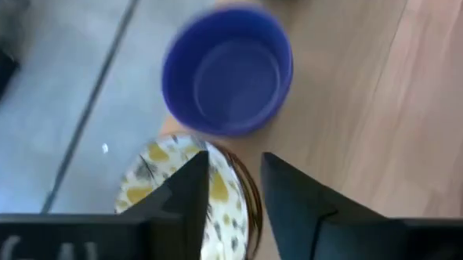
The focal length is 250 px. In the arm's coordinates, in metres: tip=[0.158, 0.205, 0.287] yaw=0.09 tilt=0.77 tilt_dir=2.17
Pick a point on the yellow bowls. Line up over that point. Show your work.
Yellow bowls: at (218, 188)
Where the gripper would land: (294, 184)
Gap right in the image ≈ -0.044 m
Gap up in the image ≈ -0.006 m
Image right, in the arm's axes = (cos(yaw), sin(yaw)) = (cos(0.09), sin(0.09)) = (0.996, 0.090)
Image up, in the arm's axes = (-sin(yaw), cos(yaw)) = (-0.090, 0.996)
Move = gap right × image right + gap up × image up = -0.044 × (0.996, 0.090) + (-0.006) × (-0.090, 0.996) = (-0.043, -0.010) m
Target = tip + move = (0.158, 0.205) + (-0.043, -0.010) = (0.115, 0.195) m
Distance to move = √((-0.043)² + (-0.010)²) = 0.044 m
Lined up to begin with (within 0.02 m)? 0.044 ≥ 0.02, so no
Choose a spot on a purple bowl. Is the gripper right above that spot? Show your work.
Purple bowl: at (226, 71)
Where the gripper would land: (294, 184)
Gap right in the image ≈ -0.054 m
Gap up in the image ≈ 0.113 m
Image right, in the arm's axes = (cos(yaw), sin(yaw)) = (cos(0.09), sin(0.09)) = (0.996, 0.090)
Image up, in the arm's axes = (-sin(yaw), cos(yaw)) = (-0.090, 0.996)
Move = gap right × image right + gap up × image up = -0.054 × (0.996, 0.090) + 0.113 × (-0.090, 0.996) = (-0.064, 0.108) m
Target = tip + move = (0.158, 0.205) + (-0.064, 0.108) = (0.094, 0.313) m
Distance to move = √((-0.064)² + 0.108²) = 0.126 m
Lined up (within 0.02 m)? 0.126 ≥ 0.02, so no
